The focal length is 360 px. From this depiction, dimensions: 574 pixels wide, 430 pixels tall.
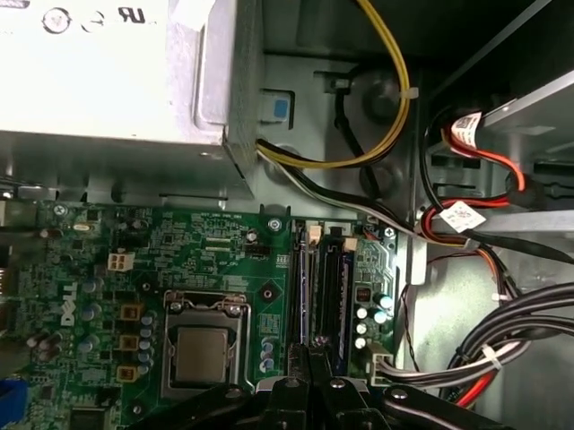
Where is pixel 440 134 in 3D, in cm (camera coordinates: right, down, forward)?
(9.0, -5.0, 20.6)

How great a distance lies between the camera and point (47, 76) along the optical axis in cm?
8.1

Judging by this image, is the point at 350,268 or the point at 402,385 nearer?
the point at 402,385

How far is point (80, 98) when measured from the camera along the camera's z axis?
8.1 centimetres

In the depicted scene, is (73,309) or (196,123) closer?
(196,123)

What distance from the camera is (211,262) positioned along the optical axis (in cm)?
22.1

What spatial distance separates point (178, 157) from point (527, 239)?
6.30 inches

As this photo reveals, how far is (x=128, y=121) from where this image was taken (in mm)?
81

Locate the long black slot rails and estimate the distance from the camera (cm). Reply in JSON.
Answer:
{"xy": [331, 287], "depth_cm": 21.3}

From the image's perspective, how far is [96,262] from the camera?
0.218 metres

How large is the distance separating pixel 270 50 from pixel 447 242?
0.166m

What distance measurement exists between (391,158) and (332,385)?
0.169 metres

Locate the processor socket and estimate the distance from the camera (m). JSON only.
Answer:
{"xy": [202, 354], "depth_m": 0.213}

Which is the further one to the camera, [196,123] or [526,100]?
[526,100]

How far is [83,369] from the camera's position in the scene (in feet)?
0.705

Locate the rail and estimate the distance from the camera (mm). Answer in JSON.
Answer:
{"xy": [305, 287], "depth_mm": 218}

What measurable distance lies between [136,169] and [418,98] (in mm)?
189

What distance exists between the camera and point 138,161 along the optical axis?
0.110m

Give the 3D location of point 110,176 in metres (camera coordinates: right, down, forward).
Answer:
(-0.076, -0.019, 0.154)

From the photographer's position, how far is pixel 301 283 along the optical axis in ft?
0.718
